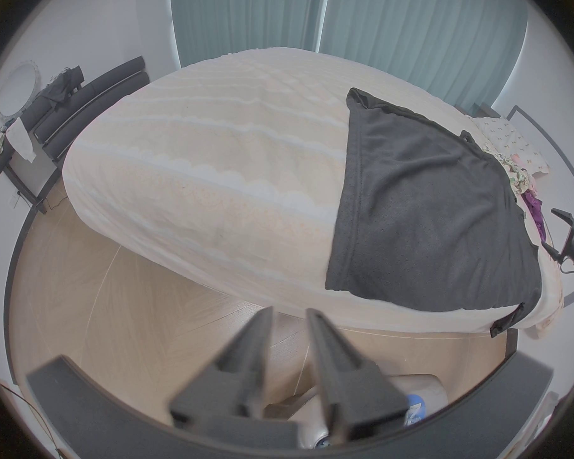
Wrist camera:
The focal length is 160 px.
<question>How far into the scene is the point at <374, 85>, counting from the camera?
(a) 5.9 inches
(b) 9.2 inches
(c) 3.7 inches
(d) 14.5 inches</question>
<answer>d</answer>
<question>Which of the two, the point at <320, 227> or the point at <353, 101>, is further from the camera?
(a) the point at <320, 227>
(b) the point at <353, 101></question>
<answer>b</answer>
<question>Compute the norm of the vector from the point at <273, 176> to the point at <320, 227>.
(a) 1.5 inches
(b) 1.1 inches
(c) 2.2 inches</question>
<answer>c</answer>
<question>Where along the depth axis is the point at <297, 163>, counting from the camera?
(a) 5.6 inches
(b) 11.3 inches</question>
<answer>a</answer>
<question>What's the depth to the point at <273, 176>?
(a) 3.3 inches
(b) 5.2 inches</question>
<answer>b</answer>
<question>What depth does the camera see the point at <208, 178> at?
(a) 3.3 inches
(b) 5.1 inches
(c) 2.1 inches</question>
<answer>b</answer>
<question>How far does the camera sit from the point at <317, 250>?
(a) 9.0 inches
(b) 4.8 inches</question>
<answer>b</answer>
